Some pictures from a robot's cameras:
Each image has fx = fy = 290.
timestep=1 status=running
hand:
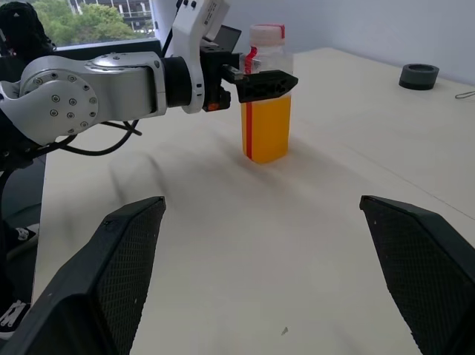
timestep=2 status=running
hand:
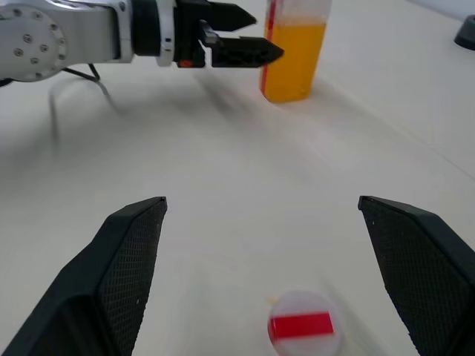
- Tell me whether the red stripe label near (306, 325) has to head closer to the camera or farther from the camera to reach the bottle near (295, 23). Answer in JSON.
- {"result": "farther"}
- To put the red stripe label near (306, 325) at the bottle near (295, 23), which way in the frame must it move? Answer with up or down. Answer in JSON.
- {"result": "up"}
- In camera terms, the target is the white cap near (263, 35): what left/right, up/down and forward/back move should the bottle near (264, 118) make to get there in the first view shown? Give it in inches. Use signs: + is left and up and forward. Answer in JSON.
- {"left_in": 0.2, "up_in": 3.3, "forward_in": -1.7}
